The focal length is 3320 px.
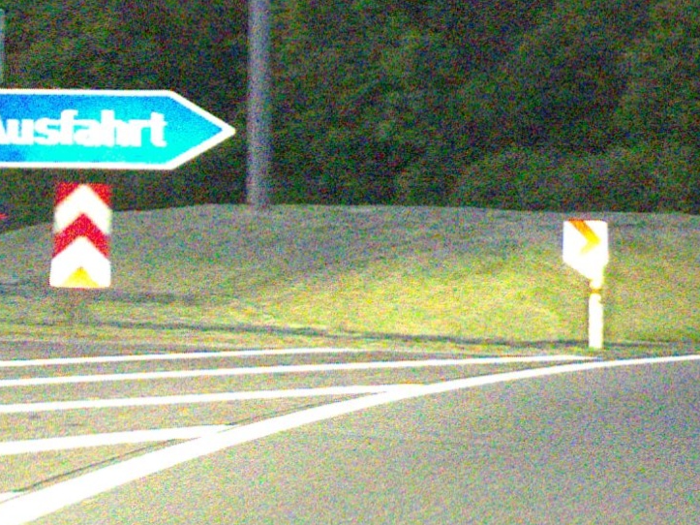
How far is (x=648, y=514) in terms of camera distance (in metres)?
17.5

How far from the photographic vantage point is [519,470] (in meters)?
20.0

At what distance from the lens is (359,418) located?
23.8 m

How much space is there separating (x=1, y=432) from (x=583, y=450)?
3897 mm

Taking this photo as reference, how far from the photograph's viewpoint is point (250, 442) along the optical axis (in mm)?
21150

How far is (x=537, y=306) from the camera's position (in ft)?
145

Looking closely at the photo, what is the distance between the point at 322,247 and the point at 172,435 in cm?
3502

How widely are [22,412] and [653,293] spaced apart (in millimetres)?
25472

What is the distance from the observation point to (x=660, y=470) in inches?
821

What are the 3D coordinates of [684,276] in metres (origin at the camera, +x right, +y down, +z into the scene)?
(5.04, 0.21, 50.03)

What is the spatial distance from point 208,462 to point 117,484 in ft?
5.92

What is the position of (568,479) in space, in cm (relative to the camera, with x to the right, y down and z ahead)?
(130, 128, 1966)

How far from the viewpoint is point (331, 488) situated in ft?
59.4

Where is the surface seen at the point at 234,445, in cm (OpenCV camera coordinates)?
(-73, 114, 2089)

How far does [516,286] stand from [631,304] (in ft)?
7.62

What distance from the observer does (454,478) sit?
19.2m

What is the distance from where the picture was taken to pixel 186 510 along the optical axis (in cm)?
1639
